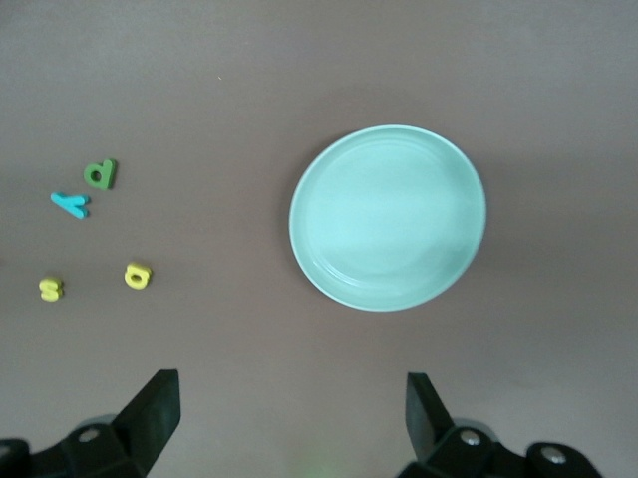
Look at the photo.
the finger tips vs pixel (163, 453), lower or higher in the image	higher
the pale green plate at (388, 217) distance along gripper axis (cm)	25.2
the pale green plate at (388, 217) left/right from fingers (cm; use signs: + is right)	8.4
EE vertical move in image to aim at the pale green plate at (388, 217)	up
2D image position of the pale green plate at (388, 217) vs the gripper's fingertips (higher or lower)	higher
